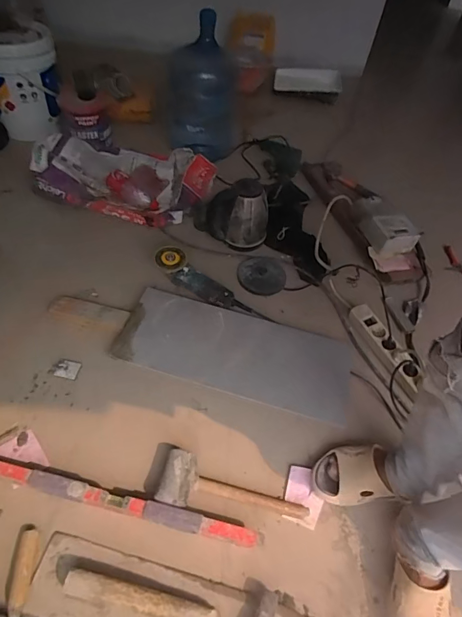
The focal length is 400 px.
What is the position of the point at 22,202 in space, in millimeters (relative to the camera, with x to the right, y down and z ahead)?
(-677, -343, 1313)

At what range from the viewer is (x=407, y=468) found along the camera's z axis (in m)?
0.78

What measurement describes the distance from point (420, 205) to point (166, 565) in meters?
1.90

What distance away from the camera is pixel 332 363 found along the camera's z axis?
107.0cm

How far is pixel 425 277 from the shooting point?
1.33m

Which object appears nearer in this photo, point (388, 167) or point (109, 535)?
point (109, 535)

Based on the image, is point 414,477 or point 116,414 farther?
point 116,414

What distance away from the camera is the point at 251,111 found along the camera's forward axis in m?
1.93

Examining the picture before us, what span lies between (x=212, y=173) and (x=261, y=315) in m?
0.68

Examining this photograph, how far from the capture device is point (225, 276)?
51.86 inches

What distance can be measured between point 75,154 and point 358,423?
4.153ft

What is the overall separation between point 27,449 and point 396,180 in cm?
199.6

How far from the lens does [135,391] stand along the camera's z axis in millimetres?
958

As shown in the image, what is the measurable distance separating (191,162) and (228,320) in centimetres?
68.3

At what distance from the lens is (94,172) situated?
1421mm

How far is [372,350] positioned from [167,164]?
970mm

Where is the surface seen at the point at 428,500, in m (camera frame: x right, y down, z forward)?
(0.400, 0.389, 0.819)

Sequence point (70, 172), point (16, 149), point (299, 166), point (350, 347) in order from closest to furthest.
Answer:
point (350, 347), point (70, 172), point (16, 149), point (299, 166)

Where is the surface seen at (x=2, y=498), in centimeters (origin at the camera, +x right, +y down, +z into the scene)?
(-45.7, 37.9, 80.9)

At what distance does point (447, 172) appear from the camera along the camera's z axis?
6.413ft

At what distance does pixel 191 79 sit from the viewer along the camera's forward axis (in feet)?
4.47

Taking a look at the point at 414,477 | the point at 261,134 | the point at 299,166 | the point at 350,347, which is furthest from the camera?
the point at 261,134

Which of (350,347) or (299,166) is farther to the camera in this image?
(299,166)
